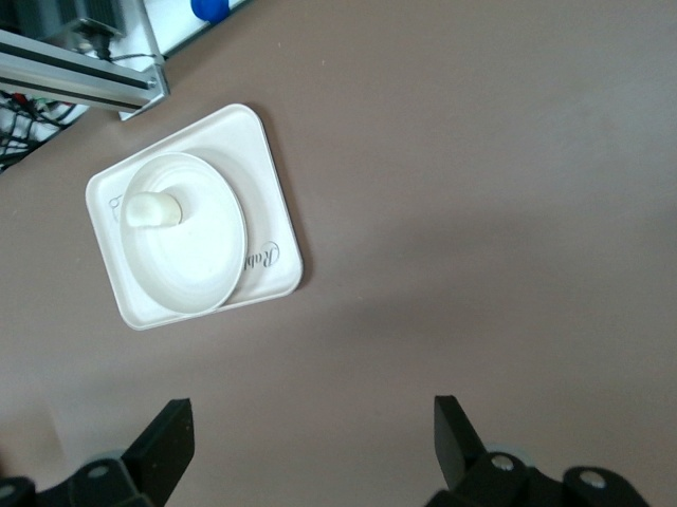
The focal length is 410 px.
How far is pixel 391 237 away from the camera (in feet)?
1.352

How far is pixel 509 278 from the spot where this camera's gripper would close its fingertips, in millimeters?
270

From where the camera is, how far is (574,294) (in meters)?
0.355

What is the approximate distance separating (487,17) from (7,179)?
0.731m

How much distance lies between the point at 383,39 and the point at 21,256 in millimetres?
667

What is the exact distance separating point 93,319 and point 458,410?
0.642 m

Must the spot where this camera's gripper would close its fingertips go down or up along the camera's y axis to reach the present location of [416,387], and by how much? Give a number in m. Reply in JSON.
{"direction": "down", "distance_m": 0.078}

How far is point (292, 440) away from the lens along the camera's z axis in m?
0.501

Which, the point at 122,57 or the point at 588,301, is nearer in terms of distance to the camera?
the point at 588,301

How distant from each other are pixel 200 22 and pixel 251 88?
10.2cm

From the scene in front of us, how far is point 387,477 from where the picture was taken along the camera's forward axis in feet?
1.500

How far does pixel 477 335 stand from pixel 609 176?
0.583 feet

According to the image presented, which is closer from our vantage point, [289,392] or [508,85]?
[508,85]

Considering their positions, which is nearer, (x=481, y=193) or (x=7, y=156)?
(x=481, y=193)

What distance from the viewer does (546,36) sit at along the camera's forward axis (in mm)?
333

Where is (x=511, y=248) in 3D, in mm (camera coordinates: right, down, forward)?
(154, -6, 370)

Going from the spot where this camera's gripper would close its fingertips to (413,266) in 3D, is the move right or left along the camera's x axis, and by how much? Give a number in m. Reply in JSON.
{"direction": "right", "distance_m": 0.082}

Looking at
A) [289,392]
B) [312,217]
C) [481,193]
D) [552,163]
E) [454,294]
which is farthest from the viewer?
[289,392]

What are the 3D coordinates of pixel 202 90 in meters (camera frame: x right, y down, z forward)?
(-0.162, -0.193, 0.475)

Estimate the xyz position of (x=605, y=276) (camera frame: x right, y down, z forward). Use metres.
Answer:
(0.224, 0.018, 0.343)

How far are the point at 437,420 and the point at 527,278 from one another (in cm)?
26.4

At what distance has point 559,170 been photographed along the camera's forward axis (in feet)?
1.131

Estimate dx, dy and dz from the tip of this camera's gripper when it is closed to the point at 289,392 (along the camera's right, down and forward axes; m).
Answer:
(-0.052, 0.106, 0.329)

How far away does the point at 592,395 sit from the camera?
36.2cm

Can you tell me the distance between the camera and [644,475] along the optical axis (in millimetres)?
355

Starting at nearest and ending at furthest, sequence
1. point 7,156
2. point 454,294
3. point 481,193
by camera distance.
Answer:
point 481,193, point 454,294, point 7,156

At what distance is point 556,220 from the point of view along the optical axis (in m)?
0.351
